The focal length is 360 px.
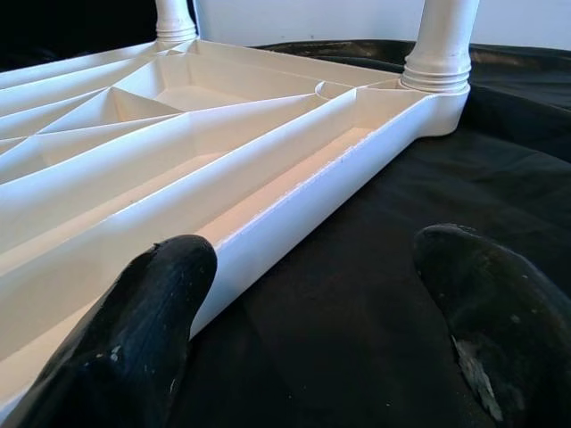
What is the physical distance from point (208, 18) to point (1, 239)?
0.558m

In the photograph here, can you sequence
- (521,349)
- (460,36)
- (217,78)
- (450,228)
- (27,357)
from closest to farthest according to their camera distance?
1. (521,349)
2. (450,228)
3. (27,357)
4. (460,36)
5. (217,78)

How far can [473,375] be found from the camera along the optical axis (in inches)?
2.94

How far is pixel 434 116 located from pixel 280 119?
11.1cm

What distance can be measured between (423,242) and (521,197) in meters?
0.146

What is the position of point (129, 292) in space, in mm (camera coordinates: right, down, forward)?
(-29, 15, 66)

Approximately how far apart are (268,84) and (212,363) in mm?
253

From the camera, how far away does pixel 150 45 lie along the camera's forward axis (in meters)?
0.412

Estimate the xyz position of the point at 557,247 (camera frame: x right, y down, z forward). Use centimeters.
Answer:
(13.2, 1.9, 17.1)

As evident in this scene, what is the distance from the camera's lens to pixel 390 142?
0.219 meters

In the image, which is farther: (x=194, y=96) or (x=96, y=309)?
(x=194, y=96)

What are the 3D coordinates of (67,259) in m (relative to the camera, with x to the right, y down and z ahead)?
(-0.081, 0.019, 0.134)

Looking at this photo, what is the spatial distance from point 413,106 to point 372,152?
0.051 metres

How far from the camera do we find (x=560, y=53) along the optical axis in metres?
0.364

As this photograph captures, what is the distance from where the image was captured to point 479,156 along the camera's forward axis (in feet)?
0.793

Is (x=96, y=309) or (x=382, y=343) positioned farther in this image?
(x=382, y=343)

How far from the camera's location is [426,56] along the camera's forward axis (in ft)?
0.820

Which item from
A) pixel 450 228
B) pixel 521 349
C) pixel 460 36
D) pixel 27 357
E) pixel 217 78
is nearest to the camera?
pixel 521 349

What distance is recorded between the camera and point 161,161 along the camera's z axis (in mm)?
228

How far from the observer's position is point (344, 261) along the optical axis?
0.572ft

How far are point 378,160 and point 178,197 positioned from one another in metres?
0.120

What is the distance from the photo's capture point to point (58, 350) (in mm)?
61

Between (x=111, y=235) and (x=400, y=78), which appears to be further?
(x=400, y=78)
